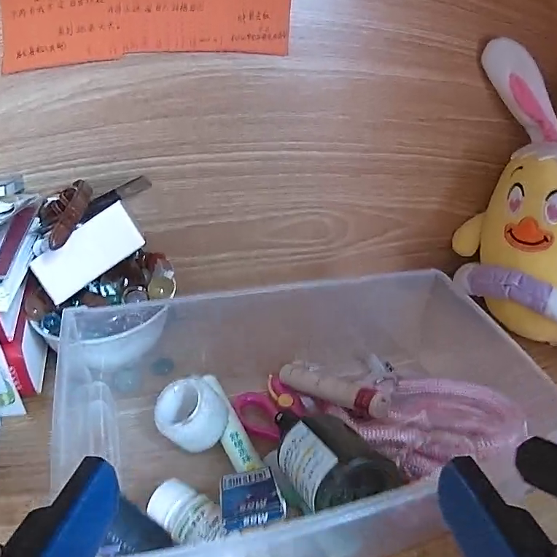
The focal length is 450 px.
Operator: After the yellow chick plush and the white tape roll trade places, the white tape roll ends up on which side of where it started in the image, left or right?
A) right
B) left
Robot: A
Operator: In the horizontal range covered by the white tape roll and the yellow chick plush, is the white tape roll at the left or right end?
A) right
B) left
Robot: B
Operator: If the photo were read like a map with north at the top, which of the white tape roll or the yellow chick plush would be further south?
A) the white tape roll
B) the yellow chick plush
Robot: A
